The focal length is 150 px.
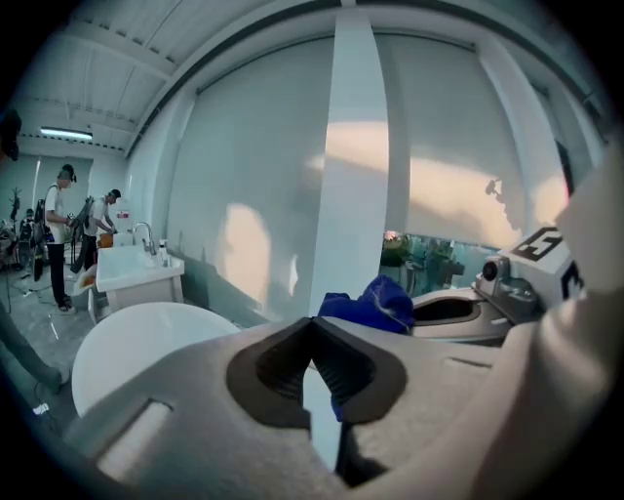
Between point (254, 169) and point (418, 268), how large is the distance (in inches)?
36.40

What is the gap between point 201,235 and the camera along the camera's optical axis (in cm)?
86.4

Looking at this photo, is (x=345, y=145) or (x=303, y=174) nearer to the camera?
(x=345, y=145)

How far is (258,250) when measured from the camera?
0.724m

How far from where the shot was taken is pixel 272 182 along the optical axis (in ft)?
2.236

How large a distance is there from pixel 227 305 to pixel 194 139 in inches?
55.09

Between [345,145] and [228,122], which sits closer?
[345,145]

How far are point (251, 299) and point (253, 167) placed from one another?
2.384 ft

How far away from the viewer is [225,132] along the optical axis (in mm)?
778

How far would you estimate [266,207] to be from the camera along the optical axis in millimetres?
698

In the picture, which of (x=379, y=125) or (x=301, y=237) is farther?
(x=301, y=237)

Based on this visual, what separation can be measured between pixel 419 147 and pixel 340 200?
46.4 cm

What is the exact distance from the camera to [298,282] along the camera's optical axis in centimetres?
66.8

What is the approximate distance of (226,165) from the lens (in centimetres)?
77.5

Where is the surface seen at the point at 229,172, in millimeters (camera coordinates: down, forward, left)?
(-459, 769, 504)

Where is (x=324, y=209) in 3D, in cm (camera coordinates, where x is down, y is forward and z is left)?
(-12.0, 45.0, -3.6)

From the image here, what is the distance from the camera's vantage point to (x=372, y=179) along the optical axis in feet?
1.308
